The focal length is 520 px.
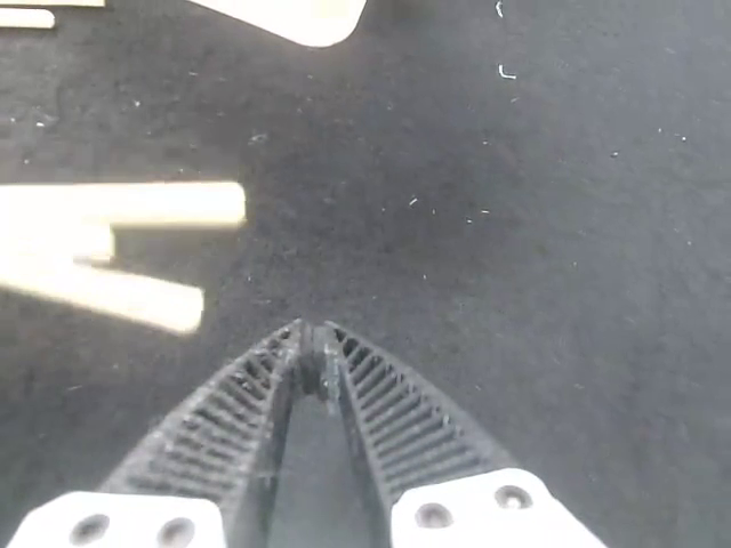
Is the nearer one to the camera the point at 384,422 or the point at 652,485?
the point at 384,422

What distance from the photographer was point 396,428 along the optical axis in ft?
0.311

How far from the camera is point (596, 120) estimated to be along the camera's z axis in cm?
21.0

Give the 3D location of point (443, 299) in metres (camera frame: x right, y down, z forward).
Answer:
(0.029, 0.011, 0.175)

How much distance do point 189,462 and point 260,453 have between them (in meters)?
0.012

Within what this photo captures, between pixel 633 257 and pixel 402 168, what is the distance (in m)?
0.091

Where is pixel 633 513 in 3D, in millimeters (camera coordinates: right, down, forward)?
(85, 76, 160)

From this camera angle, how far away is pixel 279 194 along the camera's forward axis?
7.08 inches

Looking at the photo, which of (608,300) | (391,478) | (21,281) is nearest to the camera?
(391,478)

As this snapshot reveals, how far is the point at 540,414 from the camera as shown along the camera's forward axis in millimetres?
167

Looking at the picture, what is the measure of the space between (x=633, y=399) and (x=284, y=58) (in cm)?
17.4

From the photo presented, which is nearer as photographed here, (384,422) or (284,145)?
(384,422)

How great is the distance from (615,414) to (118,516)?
15.3 centimetres

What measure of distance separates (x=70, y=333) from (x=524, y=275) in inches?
5.81

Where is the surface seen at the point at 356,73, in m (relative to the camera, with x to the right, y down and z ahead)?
(-0.001, -0.075, 0.202)

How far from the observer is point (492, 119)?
203 mm

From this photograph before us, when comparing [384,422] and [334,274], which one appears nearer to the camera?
[384,422]

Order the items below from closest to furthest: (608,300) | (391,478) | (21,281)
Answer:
(391,478) → (21,281) → (608,300)

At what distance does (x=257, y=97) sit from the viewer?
0.192 metres

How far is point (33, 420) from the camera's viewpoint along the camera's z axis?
5.73 inches

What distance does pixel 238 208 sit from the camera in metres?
0.176

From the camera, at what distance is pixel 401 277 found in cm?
17.6

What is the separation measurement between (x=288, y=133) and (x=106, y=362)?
0.097 m
